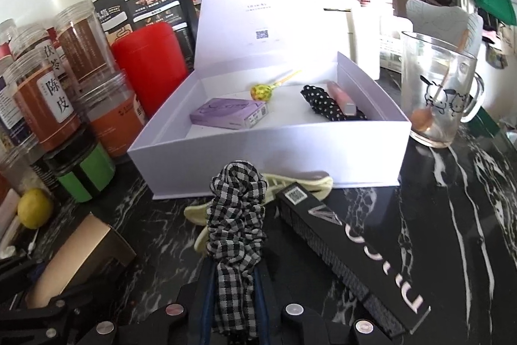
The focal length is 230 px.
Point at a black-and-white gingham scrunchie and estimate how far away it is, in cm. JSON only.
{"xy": [237, 217], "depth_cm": 11.7}
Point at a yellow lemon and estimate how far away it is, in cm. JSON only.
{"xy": [35, 208], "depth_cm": 21.9}
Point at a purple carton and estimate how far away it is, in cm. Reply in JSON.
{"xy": [228, 112], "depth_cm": 25.7}
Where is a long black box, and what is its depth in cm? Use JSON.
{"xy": [348, 252], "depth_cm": 11.0}
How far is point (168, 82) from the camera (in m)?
0.28
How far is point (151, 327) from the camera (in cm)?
6.8
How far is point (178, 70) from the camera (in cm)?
28.8
